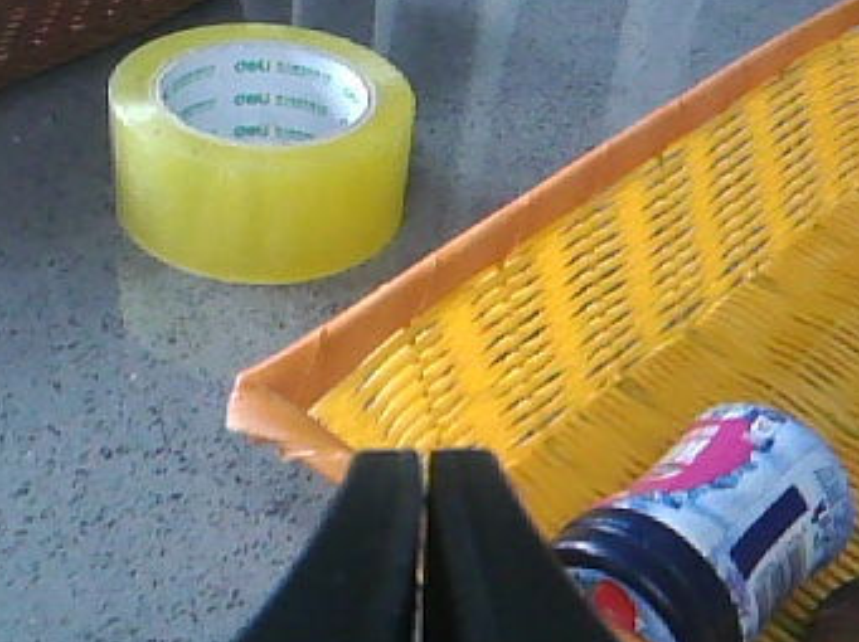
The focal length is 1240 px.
- Teleop here, how wide is the tape so I can set the jaws in cm? A rough figure will do.
- Around 10 centimetres
- Let me know the depth of the tape. In cm, please. A rough figure will do.
- Around 42 centimetres
- How far is the small jar from me, looking through this camera in cm? A rough figure will do.
- Around 27 centimetres
- What's the distance from my viewpoint to the yellow basket in cm? A rough figure will do.
- Around 46 centimetres
